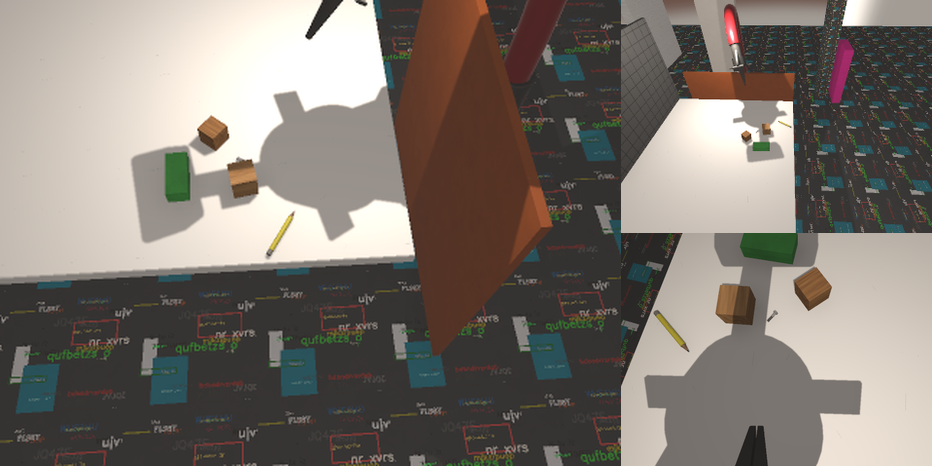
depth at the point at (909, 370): 34.5 centimetres
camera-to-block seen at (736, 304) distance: 34.5 centimetres
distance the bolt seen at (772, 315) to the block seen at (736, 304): 6.8 centimetres
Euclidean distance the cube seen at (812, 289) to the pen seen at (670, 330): 26.0 centimetres
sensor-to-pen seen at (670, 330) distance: 39.3 centimetres
